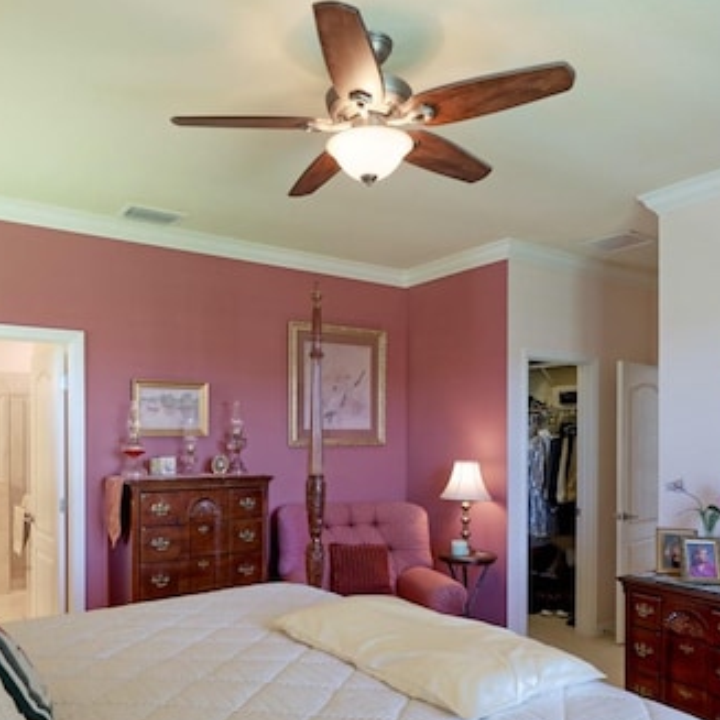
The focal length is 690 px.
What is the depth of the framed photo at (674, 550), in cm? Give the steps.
Edge pixels: (674, 528), (674, 574)
Real size ≈ 21.4 cm
Apparent size = 574 − 528 = 46 px
Distance from the camera = focal length × real size / apparent size = 690 × 21.4 / 46 = 321.0 cm
